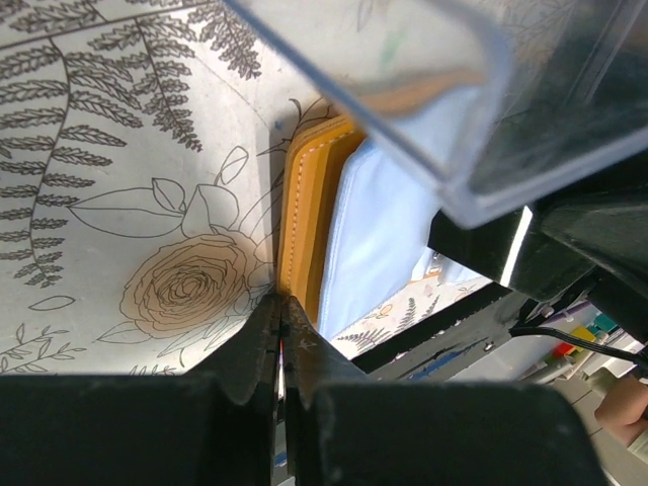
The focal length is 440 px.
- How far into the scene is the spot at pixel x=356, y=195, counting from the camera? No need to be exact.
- 13 cm
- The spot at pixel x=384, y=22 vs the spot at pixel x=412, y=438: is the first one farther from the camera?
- yes
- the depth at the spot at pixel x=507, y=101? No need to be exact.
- 14 cm
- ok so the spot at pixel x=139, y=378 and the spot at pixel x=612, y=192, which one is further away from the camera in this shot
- the spot at pixel x=612, y=192
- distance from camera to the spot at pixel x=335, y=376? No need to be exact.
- 8 cm
